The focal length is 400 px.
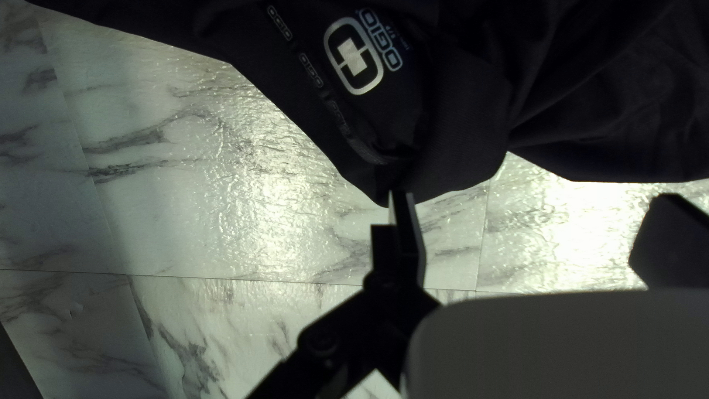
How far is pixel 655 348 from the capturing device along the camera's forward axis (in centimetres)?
6.6

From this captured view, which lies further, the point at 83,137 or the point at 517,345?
the point at 83,137

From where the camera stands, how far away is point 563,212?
28.9 centimetres

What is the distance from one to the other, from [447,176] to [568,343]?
162 millimetres

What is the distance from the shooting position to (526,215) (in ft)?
0.960

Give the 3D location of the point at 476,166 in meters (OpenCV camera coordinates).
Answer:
(0.066, -0.024, 0.220)

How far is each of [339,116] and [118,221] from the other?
0.734 ft

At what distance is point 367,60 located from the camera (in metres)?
0.206

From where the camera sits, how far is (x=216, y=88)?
27.5 centimetres

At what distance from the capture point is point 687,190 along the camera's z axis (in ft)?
0.884

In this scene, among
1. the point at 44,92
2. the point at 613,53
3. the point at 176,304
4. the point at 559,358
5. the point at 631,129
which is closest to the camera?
the point at 559,358

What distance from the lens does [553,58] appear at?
0.217 m

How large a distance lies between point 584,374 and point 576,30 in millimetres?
207

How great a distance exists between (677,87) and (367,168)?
0.182 metres

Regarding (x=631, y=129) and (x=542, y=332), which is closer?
(x=542, y=332)

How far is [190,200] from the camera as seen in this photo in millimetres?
318

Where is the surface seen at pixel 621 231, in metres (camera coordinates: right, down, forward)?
(0.193, 0.016, 0.290)

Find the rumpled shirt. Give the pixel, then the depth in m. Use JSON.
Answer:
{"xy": [466, 111], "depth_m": 0.204}
